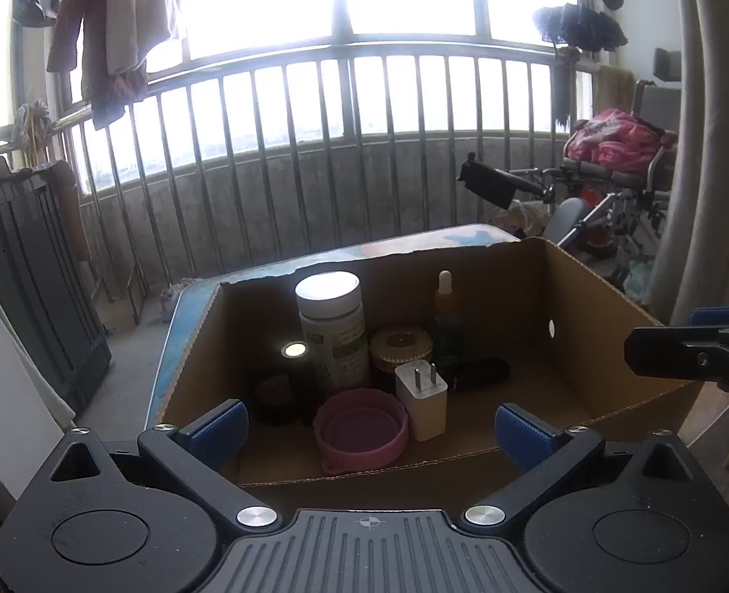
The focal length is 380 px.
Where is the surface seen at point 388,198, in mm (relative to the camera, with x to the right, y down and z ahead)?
(122, -508, 1947)

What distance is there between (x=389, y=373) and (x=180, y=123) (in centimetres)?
175.5

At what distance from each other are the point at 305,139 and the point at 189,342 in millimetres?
1663

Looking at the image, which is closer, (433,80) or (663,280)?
(663,280)

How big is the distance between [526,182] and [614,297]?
119.3 cm

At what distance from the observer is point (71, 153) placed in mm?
1477

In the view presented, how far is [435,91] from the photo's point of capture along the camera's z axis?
170.0cm

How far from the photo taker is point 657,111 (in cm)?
122.1

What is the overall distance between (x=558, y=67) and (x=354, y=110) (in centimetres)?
115.0

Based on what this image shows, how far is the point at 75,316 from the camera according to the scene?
1.14m

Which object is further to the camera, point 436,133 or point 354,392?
point 436,133

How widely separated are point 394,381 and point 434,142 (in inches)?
68.67

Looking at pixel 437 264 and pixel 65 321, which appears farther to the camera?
pixel 65 321

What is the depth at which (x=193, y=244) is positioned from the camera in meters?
1.84

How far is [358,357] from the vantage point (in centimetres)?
34.6

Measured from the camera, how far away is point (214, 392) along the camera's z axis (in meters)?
0.30

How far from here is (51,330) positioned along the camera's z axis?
973 mm

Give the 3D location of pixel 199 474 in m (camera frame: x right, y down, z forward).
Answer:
(-0.035, 0.036, 0.068)

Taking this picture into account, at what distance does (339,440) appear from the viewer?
315 millimetres

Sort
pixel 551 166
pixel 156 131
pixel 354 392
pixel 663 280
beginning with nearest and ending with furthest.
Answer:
pixel 354 392 → pixel 663 280 → pixel 156 131 → pixel 551 166

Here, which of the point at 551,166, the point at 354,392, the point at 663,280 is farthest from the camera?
the point at 551,166

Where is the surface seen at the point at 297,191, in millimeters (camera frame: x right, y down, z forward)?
(-330, -522, 1832)

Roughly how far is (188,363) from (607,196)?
129.2cm
